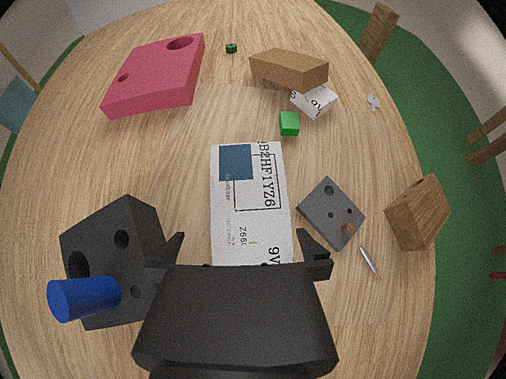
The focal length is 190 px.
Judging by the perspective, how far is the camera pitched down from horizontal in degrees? Around 72°.
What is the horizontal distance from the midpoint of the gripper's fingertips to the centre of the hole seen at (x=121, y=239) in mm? Around 103 mm.
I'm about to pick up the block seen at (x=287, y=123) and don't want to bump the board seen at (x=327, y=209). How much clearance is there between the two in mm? Around 64 mm.
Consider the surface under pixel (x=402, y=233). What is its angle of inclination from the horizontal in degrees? Around 90°.
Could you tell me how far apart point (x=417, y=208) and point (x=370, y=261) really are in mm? Around 85 mm.
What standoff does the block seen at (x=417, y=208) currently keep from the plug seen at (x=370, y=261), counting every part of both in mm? Around 51 mm.
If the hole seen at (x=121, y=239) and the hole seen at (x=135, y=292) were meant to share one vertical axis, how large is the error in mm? Around 46 mm.
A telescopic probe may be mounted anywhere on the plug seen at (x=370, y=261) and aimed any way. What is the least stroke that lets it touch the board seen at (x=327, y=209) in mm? Around 18 mm.
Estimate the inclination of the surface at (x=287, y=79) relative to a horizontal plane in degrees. Around 90°.
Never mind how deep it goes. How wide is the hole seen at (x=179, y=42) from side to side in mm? Around 53 mm.
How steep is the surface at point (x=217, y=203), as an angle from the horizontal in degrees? Around 0°.
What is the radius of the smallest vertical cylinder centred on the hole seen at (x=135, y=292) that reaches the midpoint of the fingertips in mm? Around 102 mm.
